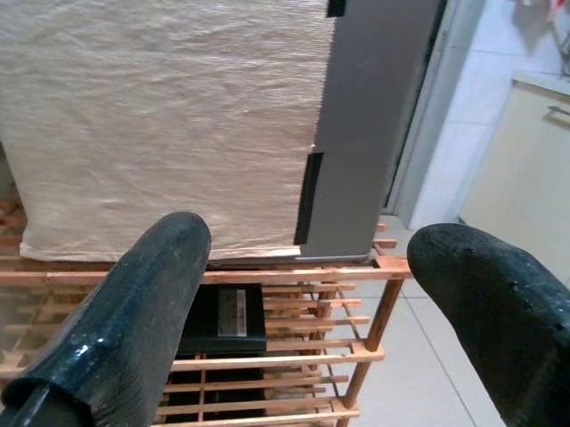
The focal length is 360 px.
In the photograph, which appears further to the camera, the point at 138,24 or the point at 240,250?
the point at 240,250

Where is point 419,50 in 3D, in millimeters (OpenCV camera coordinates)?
(126, -151, 338)

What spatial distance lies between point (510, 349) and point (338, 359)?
1.858ft

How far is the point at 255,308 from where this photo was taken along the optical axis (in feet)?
1.974

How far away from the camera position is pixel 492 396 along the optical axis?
7.4cm

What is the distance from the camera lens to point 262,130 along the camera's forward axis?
353mm

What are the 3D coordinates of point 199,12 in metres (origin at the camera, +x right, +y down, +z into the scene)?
(-0.070, -0.162, 0.294)

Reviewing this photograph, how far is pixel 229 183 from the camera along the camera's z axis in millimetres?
379

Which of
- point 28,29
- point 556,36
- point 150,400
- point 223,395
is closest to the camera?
point 150,400

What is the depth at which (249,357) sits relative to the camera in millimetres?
565

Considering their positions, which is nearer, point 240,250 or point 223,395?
point 240,250

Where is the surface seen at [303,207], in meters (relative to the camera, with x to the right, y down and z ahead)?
(0.020, -0.002, 0.408)

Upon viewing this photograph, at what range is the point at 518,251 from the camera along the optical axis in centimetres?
7.3

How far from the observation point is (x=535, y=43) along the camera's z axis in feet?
4.072

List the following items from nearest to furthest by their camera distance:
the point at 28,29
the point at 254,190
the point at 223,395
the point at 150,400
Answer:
the point at 150,400 < the point at 28,29 < the point at 254,190 < the point at 223,395

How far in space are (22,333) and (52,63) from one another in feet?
1.476

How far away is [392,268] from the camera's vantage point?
47.5cm

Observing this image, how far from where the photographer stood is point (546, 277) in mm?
66

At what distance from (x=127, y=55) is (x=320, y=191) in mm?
227

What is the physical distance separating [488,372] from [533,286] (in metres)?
0.023

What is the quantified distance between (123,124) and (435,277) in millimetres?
325

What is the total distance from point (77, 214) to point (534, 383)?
41.6cm

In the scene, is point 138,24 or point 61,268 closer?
point 138,24
